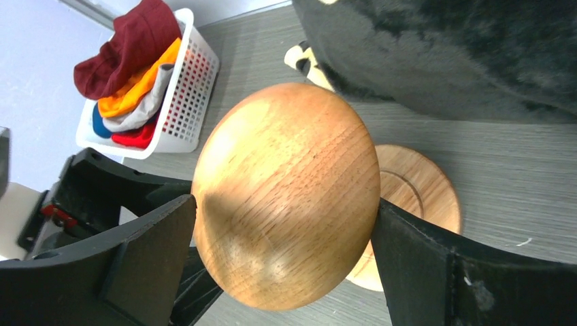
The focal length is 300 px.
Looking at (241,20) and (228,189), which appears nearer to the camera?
(228,189)

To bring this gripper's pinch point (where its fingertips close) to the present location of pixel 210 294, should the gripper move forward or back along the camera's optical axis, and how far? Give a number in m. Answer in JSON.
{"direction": "forward", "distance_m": 0.048}

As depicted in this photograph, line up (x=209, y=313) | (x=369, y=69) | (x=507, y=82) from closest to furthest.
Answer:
(x=507, y=82) → (x=369, y=69) → (x=209, y=313)

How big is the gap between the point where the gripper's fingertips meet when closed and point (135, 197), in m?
0.140

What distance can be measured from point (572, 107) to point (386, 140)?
172mm

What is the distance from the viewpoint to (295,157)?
0.393 feet

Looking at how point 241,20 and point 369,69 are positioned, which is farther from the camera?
point 241,20

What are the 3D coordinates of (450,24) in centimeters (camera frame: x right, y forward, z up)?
(10.1, 17.7, 8.7)

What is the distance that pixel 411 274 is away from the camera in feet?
0.320

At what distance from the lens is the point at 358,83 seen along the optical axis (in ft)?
1.112

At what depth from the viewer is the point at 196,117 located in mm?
534

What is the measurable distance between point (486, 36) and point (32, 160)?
850 millimetres

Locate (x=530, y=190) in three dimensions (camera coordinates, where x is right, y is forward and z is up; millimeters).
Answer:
(219, 259, -21)

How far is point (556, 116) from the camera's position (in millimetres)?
235

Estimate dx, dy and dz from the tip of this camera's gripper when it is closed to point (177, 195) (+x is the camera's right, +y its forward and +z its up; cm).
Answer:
(-8.5, 9.0, -0.6)

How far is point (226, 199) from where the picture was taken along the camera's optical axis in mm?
127

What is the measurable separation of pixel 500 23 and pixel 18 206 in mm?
286

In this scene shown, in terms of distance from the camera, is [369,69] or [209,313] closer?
[369,69]

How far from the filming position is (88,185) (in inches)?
8.33

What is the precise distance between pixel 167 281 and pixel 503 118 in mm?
296

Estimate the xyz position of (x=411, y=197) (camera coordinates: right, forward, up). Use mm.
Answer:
(125, 291, -30)

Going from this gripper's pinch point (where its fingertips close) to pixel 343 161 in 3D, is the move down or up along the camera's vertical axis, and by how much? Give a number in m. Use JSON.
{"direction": "up", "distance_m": 0.020}

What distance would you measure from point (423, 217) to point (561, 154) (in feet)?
0.412

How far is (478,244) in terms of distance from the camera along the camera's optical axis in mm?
85

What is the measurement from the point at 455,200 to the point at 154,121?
47.9cm

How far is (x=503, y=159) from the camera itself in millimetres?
275

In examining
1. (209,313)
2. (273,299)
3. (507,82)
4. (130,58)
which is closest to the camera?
(273,299)
